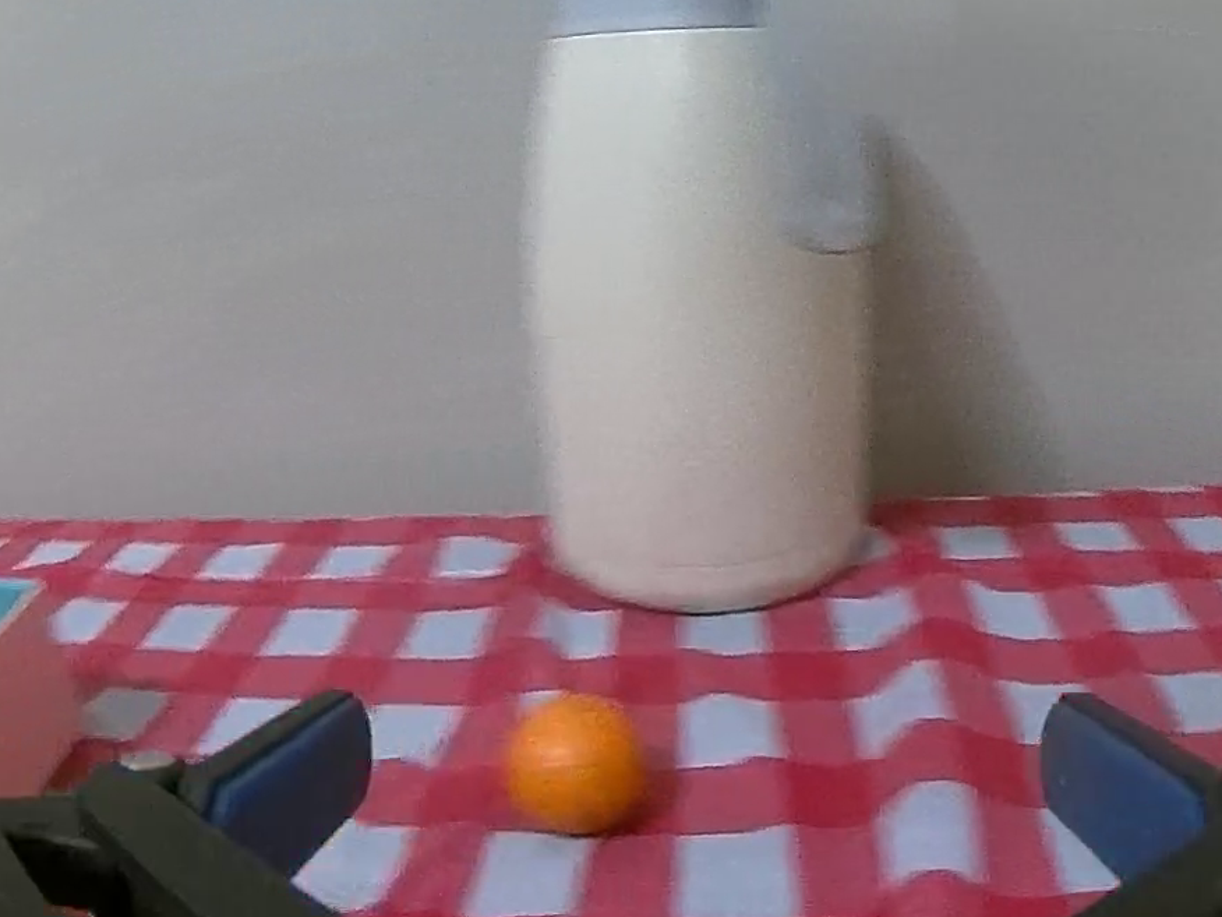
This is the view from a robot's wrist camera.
Measured across, the small orange at x=576, y=772 comes to 4 centimeters.
The z-distance from the camera to the small orange at x=576, y=772 is 26 centimeters.
The estimated depth of the tall cream thermos jug from the camera is 33 centimeters.
